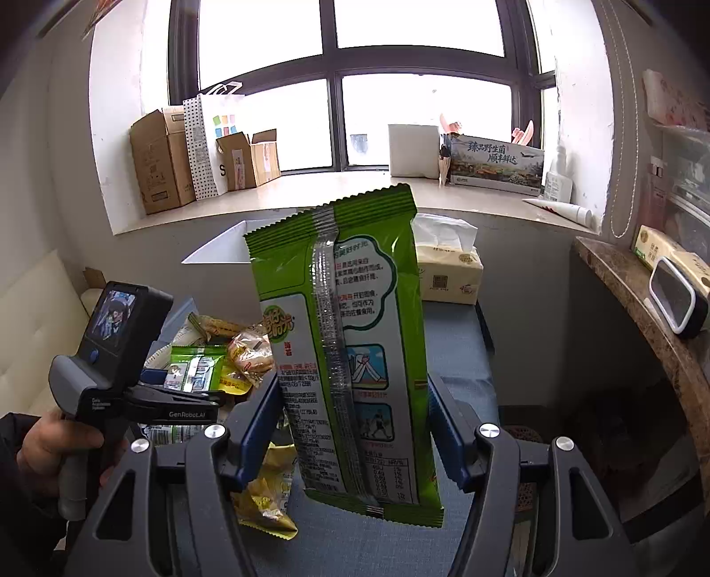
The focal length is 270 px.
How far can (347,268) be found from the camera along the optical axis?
0.094 m

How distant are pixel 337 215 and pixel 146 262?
36.77 inches

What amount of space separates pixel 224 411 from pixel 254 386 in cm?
4.9

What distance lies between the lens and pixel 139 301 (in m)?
0.157

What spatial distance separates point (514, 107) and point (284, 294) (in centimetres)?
114.1

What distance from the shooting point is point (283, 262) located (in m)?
0.107

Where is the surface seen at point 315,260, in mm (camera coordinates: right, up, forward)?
(-13, 17, 100)

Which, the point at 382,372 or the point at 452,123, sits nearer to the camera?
the point at 382,372

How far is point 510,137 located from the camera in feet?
2.549

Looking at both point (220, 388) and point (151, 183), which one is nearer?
point (220, 388)

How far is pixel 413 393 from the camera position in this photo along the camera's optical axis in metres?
0.088

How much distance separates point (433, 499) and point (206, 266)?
1.261ft

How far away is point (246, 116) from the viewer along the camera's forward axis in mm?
888

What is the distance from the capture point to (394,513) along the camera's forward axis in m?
0.093

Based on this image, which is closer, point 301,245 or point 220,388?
point 301,245

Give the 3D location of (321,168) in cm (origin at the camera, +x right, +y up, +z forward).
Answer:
(-11.3, 55.9, 100.0)

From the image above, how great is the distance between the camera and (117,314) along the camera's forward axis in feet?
0.496

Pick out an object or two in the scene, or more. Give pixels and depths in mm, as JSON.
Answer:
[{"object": "tissue pack", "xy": [448, 275], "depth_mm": 414}]
